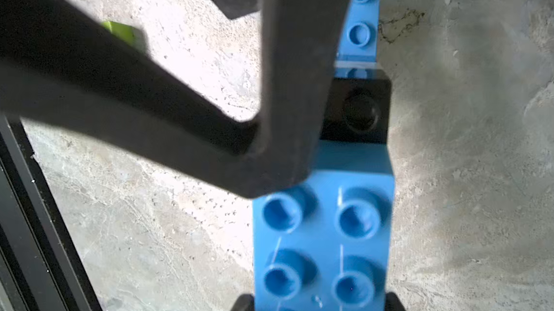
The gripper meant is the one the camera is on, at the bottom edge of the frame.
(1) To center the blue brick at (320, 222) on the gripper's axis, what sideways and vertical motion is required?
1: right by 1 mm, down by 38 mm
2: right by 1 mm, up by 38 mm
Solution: 2: right by 1 mm, up by 38 mm
